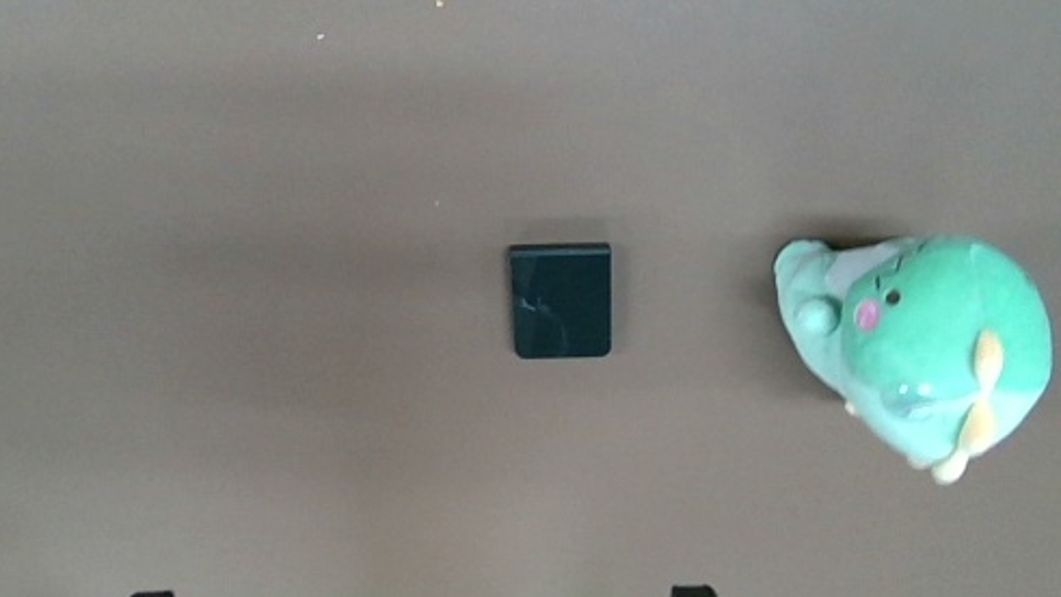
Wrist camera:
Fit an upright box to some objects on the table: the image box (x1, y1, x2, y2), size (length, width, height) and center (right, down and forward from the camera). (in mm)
1. green plush dinosaur toy: [774, 236, 1052, 485], [115, 92, 183], [216, 5, 515] mm

